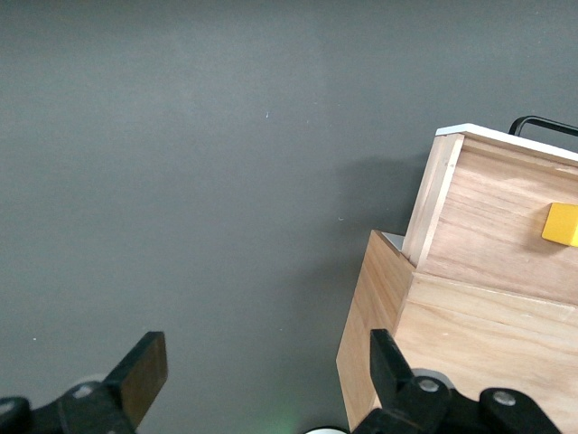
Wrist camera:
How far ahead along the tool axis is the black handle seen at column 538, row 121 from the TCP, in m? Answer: Around 0.271 m to go.
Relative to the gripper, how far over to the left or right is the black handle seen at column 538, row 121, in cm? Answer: Approximately 30.8 cm to the right.
